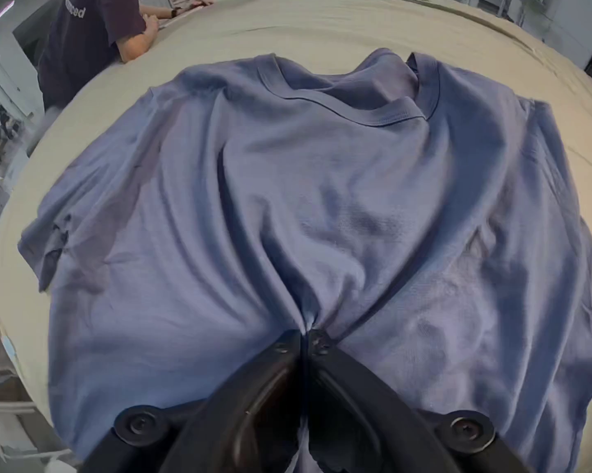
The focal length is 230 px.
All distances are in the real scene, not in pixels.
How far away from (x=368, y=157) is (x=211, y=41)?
331 mm

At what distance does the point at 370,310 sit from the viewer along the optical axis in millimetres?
114

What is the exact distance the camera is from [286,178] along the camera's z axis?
143 millimetres

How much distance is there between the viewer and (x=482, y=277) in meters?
0.119

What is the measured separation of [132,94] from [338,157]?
1.028 ft

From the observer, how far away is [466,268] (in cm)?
12.1

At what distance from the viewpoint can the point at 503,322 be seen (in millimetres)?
107

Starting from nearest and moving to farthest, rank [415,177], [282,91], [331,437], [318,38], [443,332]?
[331,437] → [443,332] → [415,177] → [282,91] → [318,38]

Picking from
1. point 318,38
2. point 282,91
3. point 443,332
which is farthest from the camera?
point 318,38

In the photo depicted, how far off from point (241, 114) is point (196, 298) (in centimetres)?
13.5

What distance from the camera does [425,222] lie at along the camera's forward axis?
0.402 ft

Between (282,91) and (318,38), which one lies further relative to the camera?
(318,38)

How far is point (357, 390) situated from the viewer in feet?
0.201

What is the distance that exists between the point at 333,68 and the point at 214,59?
0.518 feet

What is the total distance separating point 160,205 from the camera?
0.478ft

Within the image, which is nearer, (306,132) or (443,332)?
(443,332)

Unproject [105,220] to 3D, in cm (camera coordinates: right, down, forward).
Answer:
(-14.2, -1.1, 13.6)

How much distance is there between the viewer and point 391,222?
0.120 metres

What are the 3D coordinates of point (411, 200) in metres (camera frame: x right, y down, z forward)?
(0.068, -0.021, 0.125)

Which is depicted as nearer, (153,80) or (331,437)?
(331,437)

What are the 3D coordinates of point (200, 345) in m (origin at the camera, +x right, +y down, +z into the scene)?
(-0.053, 0.060, 0.114)

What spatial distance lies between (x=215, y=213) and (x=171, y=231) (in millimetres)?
35

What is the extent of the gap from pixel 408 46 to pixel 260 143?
0.239 m
